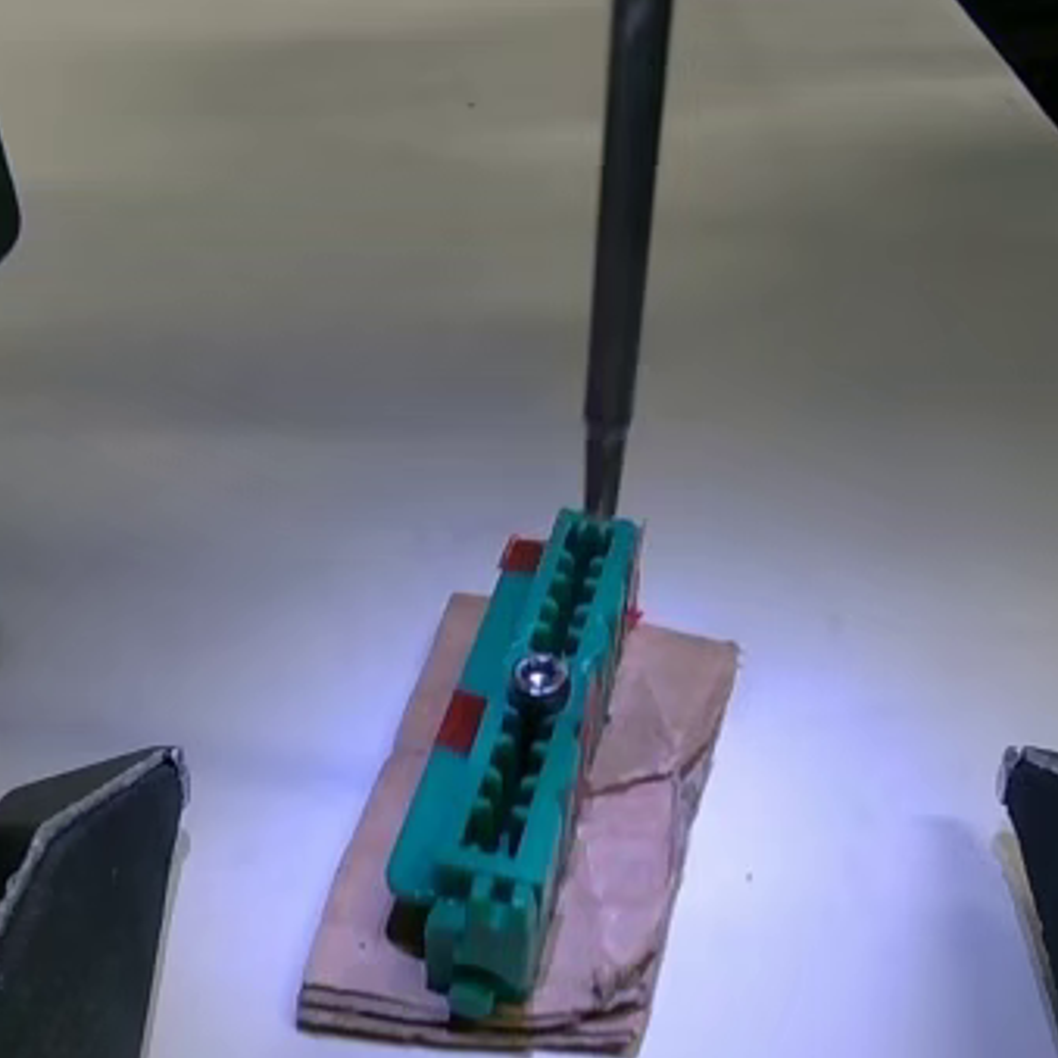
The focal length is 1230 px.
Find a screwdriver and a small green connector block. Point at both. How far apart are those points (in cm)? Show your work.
Screwdriver: pixel (616, 248), depth ≈ 8.1 cm
Small green connector block: pixel (479, 856), depth ≈ 9.0 cm
Gap across the image ≈ 4.3 cm
Depth gap = 9.0 − 8.1 = 0.9 cm
Distance = √(gap across the image² + depth gap²) = √(4.3² + 0.9²) = 4.4 cm
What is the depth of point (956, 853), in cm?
11.0
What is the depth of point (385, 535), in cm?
14.1
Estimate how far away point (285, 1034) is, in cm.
9.9
